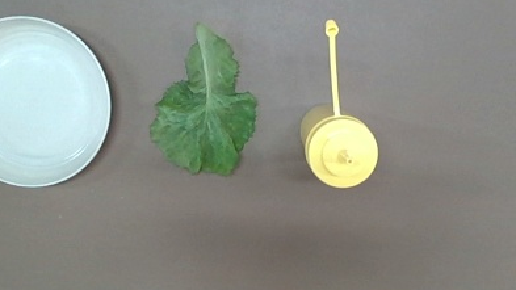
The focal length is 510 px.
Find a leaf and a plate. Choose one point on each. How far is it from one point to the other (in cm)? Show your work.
Leaf: at (204, 124), depth ~ 59.9 cm
Plate: at (25, 88), depth ~ 60.2 cm
Difference across the image ~ 21.8 cm
Depth difference = 60.2 - 59.9 = 0.3 cm
Straight-line distance = sqrt(difference across the image**2 + depth difference**2) = sqrt(21.8**2 + 0.3**2) = 21.8 cm
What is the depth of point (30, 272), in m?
0.638
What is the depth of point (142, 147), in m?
0.614
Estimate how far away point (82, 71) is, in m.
0.596
